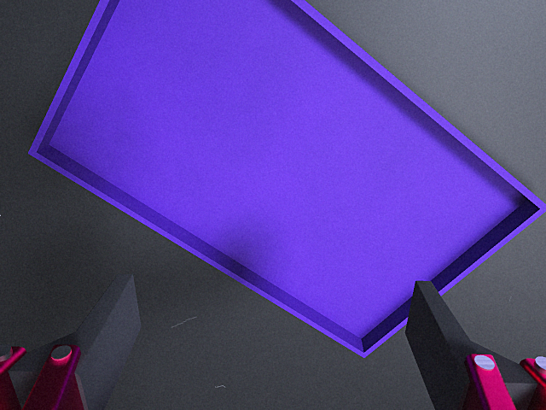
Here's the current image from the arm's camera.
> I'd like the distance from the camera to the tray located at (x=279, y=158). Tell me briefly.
The depth is 24.2 centimetres.
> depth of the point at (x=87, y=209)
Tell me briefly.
It's 26.9 centimetres away.
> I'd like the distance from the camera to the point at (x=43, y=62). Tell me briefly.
About 22.7 centimetres from the camera.
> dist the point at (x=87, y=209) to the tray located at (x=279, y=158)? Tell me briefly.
Best guess: 13.2 centimetres.
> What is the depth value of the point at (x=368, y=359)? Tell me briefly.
31.8 centimetres, roughly.
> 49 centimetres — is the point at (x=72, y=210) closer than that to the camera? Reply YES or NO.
YES.
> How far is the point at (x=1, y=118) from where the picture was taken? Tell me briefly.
It's 24.3 centimetres away.
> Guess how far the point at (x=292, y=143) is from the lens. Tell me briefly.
Around 23.7 centimetres.
